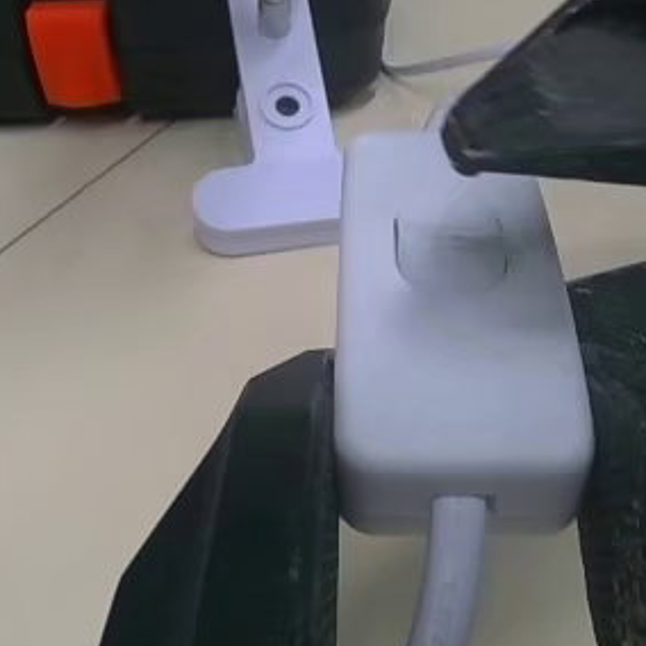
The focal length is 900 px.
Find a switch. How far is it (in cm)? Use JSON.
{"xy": [449, 342], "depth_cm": 8.5}
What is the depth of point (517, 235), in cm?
9.5
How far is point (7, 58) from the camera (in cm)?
35.2
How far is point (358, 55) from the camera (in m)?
0.37
